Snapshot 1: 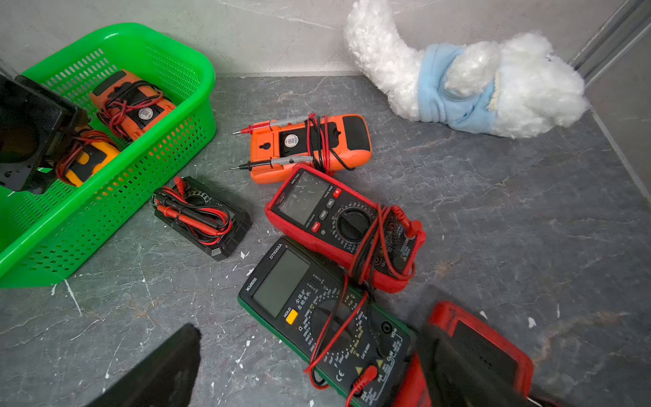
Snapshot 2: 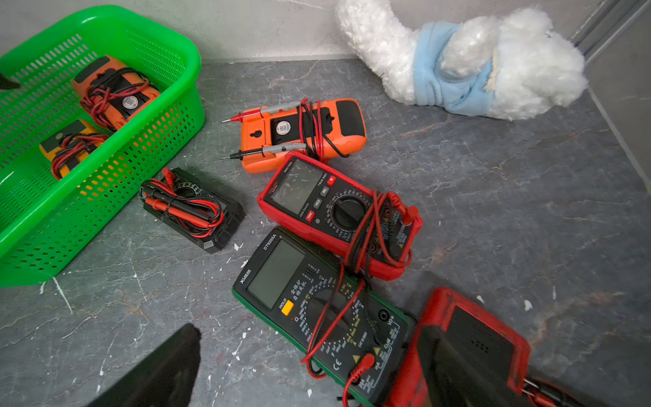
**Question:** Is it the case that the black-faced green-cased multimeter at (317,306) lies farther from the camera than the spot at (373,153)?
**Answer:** no

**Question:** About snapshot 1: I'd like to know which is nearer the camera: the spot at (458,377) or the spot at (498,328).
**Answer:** the spot at (458,377)

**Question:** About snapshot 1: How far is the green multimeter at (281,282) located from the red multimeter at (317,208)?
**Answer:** about 85 millimetres

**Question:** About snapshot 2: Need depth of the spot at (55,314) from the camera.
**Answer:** about 267 millimetres

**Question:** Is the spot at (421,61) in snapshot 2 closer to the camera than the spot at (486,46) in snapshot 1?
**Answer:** no

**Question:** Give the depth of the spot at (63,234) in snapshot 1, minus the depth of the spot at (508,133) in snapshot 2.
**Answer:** -80 millimetres

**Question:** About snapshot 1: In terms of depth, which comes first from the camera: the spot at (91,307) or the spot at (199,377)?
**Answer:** the spot at (199,377)

